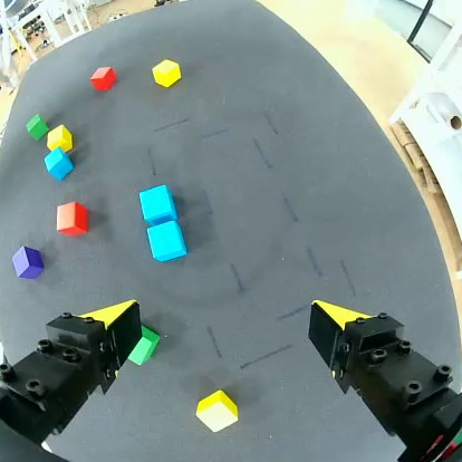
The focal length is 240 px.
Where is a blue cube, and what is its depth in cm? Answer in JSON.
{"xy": [167, 247], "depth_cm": 21.7}
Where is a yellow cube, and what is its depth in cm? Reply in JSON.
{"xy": [167, 73], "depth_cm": 29.2}
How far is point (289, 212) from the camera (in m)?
0.26
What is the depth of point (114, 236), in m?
0.25
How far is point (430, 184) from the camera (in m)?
1.04
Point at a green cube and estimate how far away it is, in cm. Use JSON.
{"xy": [145, 346], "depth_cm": 18.8}
